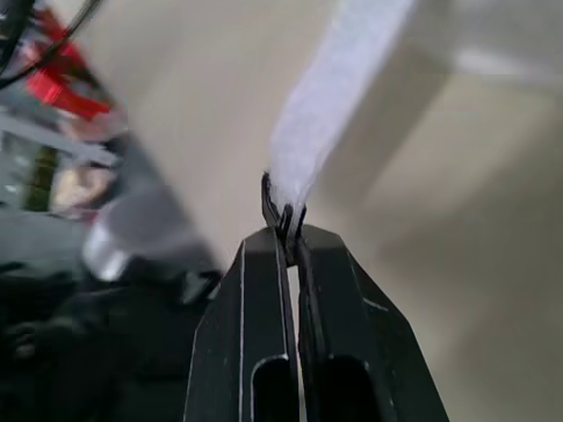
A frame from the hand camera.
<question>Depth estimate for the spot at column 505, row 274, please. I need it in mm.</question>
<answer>112 mm</answer>
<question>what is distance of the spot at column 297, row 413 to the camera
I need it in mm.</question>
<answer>62 mm</answer>
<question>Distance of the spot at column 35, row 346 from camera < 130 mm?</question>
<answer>no</answer>
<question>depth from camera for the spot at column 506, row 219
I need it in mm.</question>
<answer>115 mm</answer>
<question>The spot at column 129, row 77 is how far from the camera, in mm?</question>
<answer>224 mm</answer>
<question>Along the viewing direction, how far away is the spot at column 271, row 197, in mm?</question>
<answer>109 mm</answer>
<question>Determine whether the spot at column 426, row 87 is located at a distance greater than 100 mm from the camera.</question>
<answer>yes</answer>
